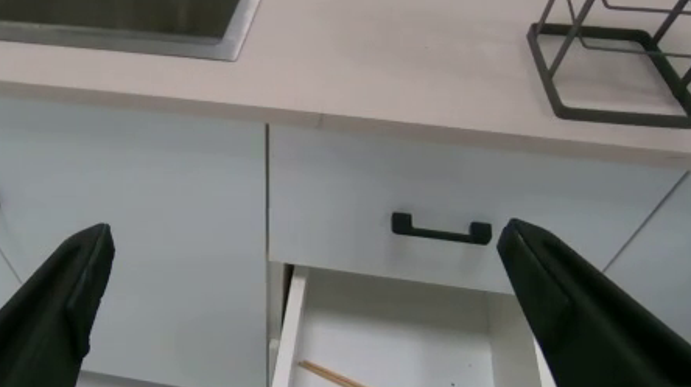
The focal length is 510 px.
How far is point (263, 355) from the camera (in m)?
0.81
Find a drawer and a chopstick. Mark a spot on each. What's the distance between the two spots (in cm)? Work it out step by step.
Drawer: at (346, 179), depth ~ 50.8 cm
Chopstick: at (340, 380), depth ~ 71.5 cm
Difference in the image plane ~ 24.9 cm
Depth difference = 71.5 - 50.8 = 20.7 cm
Straight-line distance = sqrt(difference in the image plane**2 + depth difference**2) = sqrt(24.9**2 + 20.7**2) = 32.4 cm
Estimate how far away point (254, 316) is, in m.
0.73
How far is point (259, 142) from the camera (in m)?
0.49
